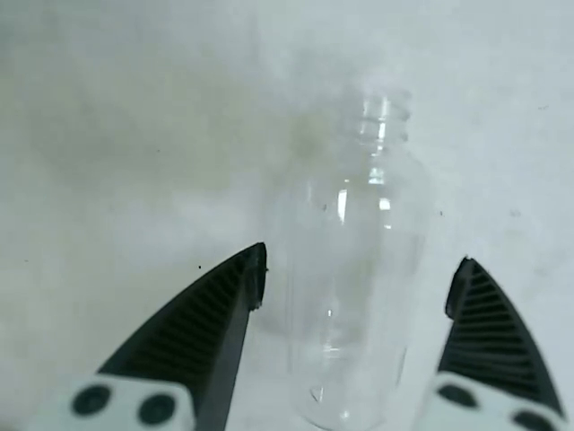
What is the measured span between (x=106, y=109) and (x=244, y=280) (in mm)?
74

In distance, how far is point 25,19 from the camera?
0.12 meters

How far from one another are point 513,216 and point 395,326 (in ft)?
0.20

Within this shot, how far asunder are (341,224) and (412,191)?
28 millimetres

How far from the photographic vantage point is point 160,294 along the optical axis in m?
0.16

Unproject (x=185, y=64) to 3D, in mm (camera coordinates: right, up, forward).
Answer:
(-35, 49, 131)

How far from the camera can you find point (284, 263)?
0.517 feet

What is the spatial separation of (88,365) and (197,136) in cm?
11.5

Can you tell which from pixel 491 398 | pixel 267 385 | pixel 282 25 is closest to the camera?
pixel 491 398

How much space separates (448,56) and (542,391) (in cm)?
10.0

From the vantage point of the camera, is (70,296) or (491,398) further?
(70,296)

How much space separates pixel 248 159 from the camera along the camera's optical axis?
142 millimetres

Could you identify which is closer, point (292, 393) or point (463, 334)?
point (463, 334)

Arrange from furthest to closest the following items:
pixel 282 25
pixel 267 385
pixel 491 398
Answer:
pixel 267 385 → pixel 282 25 → pixel 491 398

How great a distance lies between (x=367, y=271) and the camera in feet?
0.52

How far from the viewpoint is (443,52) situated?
0.13 meters

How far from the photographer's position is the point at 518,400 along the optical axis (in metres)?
0.07

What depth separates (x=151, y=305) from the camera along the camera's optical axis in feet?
0.54

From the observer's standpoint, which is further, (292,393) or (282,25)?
(292,393)

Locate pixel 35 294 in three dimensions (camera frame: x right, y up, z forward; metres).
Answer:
(-0.104, -0.031, 0.163)

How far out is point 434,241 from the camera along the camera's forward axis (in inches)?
6.08

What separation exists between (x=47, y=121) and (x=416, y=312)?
154 mm

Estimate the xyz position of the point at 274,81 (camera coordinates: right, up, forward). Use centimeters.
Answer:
(-0.6, 4.4, 13.3)
